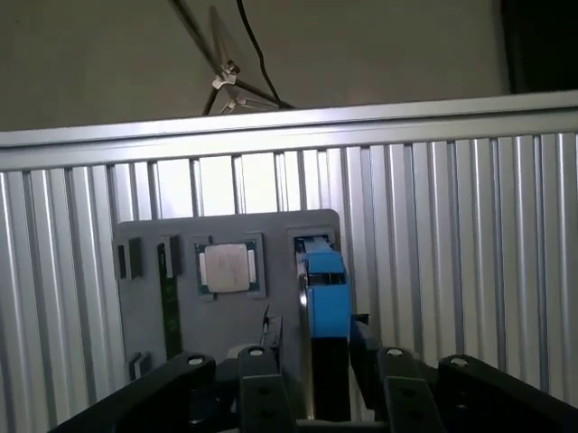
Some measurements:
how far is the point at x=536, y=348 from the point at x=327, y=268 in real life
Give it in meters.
Roughly 0.278 m.
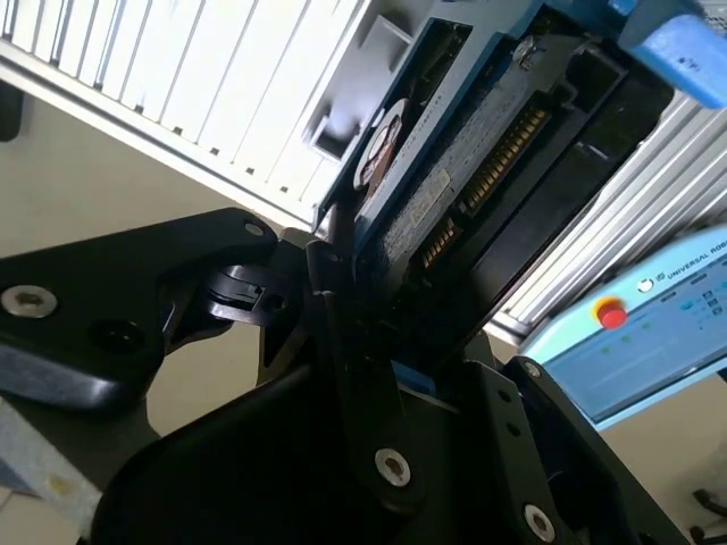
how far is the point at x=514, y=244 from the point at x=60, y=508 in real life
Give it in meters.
Roughly 0.092 m.
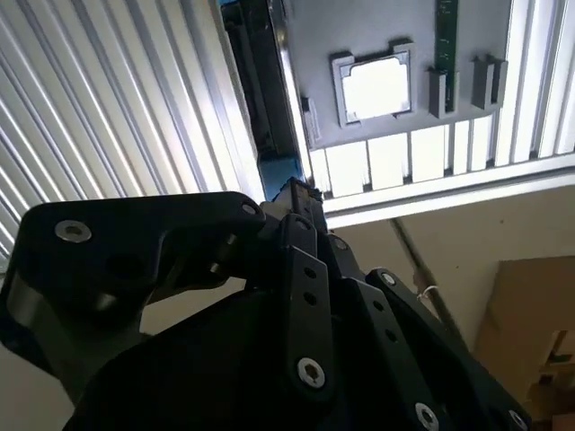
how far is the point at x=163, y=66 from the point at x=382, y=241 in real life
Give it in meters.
Roughly 1.090 m.
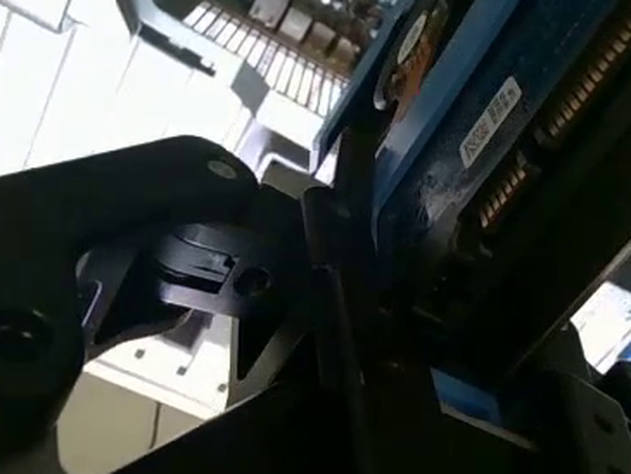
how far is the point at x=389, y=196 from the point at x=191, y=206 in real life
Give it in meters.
Roughly 0.046 m.
